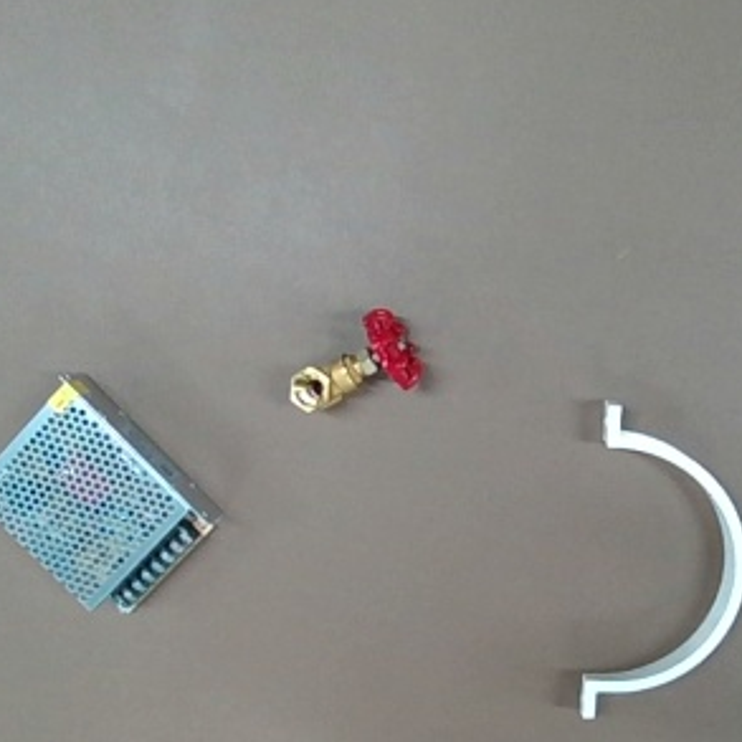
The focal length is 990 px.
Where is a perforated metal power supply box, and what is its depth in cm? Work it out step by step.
Pixel: (82, 487)
Endpoints: (24, 430), (165, 572)
Size in the image = sqrt((165 - 24)^2 + (572 - 430)^2) = 200 px
Real size ≈ 12.4 cm
Distance from the camera = focal length * real size / size in the image = 990 * 12.4 / 200 = 61.4 cm
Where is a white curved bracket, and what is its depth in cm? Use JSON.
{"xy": [712, 629], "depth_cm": 60.2}
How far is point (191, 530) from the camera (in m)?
0.624
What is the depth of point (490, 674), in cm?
64.5
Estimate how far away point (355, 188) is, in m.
0.597
